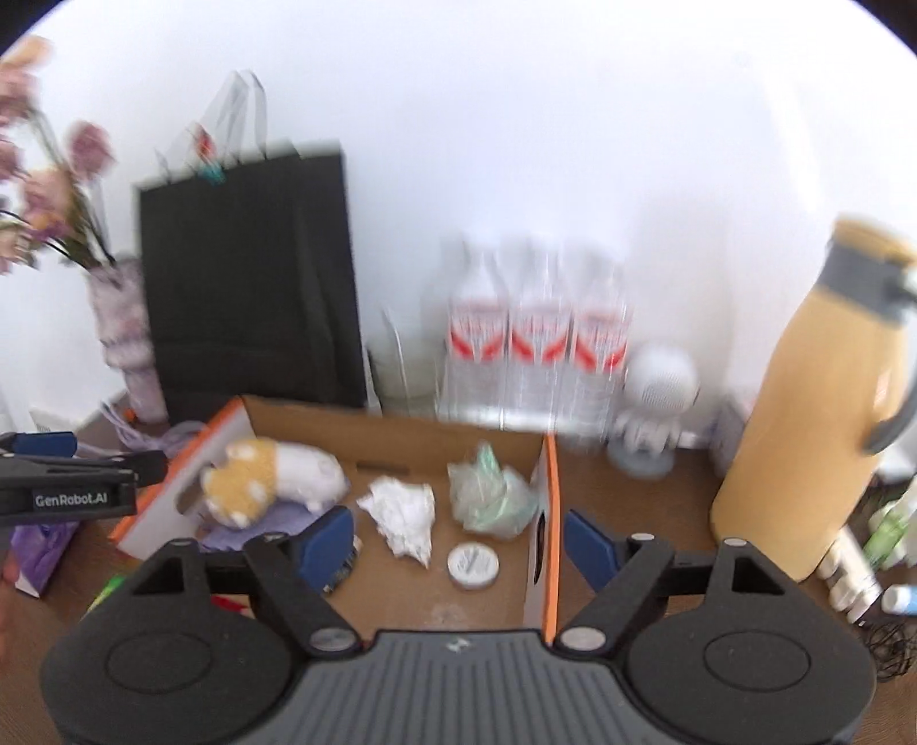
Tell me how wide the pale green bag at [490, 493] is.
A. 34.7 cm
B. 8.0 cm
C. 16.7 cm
B
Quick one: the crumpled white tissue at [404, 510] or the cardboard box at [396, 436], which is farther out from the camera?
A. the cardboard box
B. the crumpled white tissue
A
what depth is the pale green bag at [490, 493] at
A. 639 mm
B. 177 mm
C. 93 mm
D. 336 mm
D
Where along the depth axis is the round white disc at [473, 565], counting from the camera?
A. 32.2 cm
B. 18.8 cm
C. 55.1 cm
A
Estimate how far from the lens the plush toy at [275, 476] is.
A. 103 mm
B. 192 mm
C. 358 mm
C
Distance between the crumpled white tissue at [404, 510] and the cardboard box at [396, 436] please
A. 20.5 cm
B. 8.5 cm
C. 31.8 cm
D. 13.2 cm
B
